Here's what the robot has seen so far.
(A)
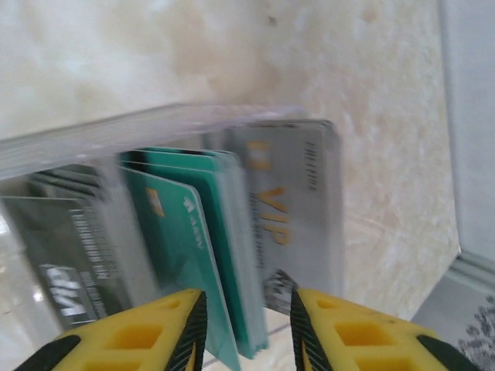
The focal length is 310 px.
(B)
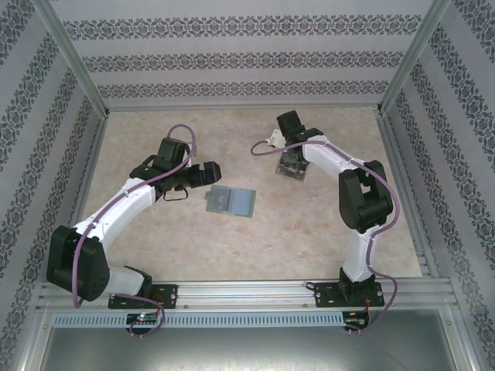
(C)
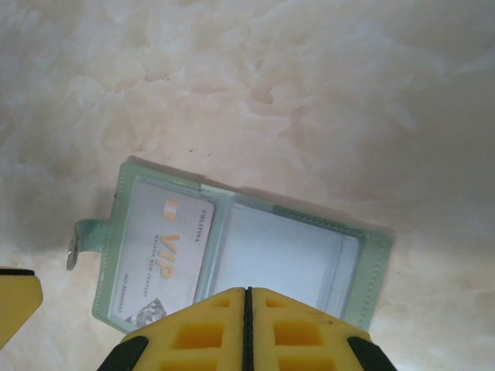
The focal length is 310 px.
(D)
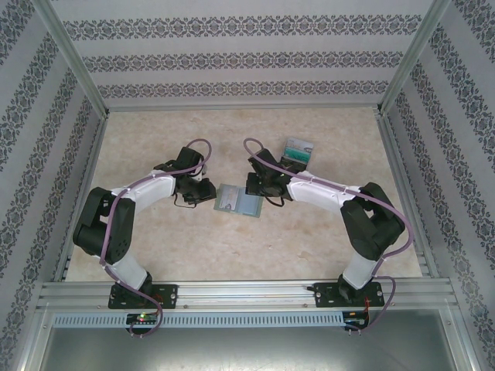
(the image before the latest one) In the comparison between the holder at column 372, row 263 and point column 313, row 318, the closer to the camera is point column 313, row 318.
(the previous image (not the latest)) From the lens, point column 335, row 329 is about 6.6 cm away.
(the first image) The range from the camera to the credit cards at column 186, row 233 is 10.0 cm.
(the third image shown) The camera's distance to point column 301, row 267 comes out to 15.3 cm.
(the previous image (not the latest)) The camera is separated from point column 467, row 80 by 12.9 cm.
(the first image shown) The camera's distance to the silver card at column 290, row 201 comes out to 11.6 cm.
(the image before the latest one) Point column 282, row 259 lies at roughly 15.5 cm from the camera.
